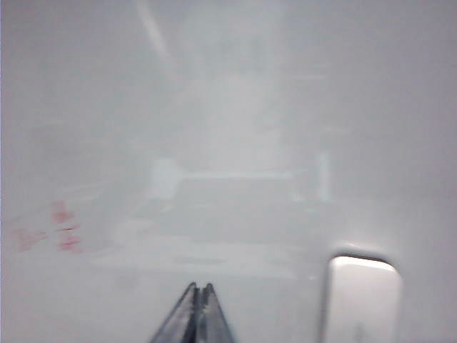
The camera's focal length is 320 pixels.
Operator question: how far should I jog the arm left/right and up/down to center on the eraser at (363,301)?
A: 13.7 centimetres left; 19.9 centimetres up B: 13.7 centimetres left; 19.9 centimetres down C: 13.7 centimetres right; 19.9 centimetres up D: 13.7 centimetres right; 19.9 centimetres down
D

How far sideways must you move the gripper to be aligned with the writing at (62,215)?
A: 19.3 centimetres right B: 19.3 centimetres left
B

With 10 centimetres more along my pointing direction, would I still be short of the eraser at (363,301)?
A: Yes B: No
A

Report the distance the writing at (62,215) lies ahead of the fingertips along the gripper's heading.
A: 14.7 centimetres B: 22.9 centimetres C: 9.5 centimetres
B

